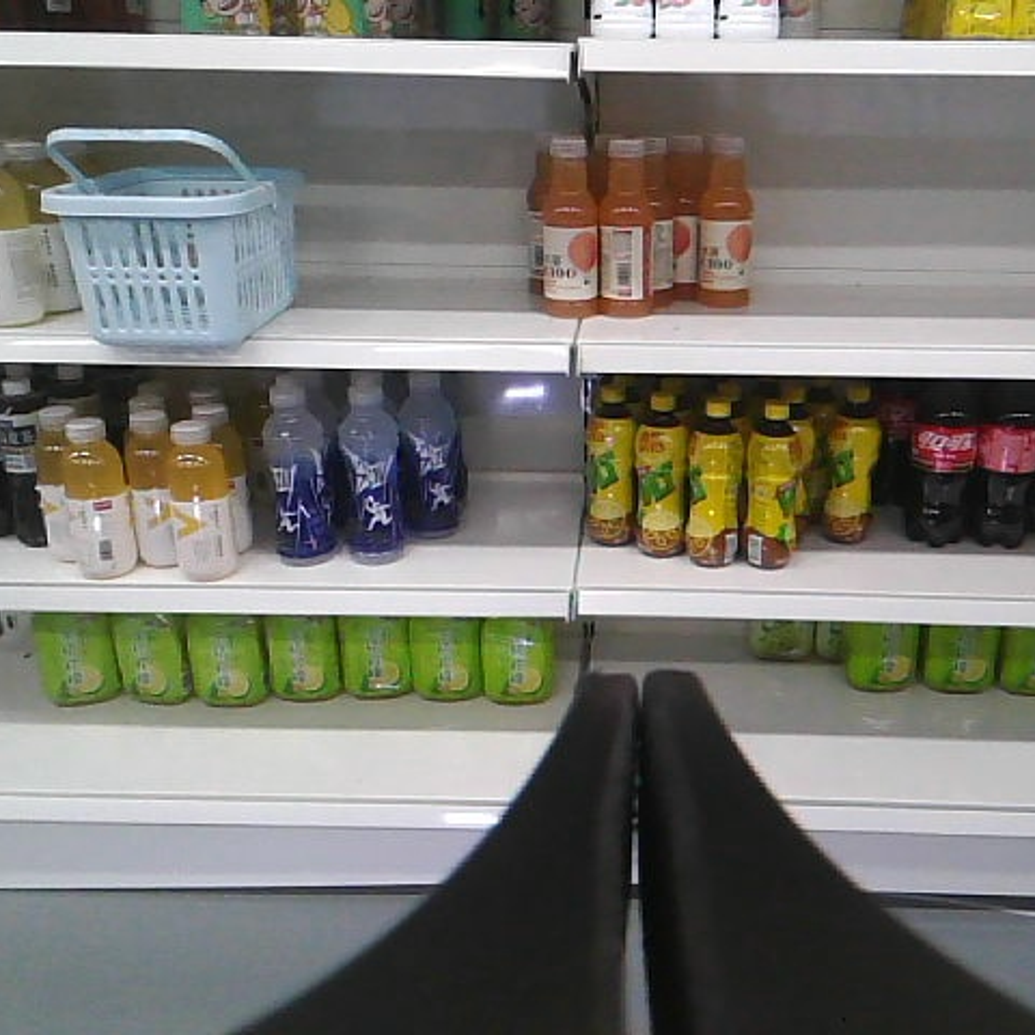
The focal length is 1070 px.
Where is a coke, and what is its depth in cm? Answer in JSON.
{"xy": [947, 410], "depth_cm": 131.4}
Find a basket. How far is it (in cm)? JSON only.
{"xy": [180, 249], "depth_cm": 104.4}
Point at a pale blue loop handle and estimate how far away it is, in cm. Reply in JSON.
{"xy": [70, 134], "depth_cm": 101.7}
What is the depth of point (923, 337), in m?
1.18
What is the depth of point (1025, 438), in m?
1.30
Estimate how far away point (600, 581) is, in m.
1.27
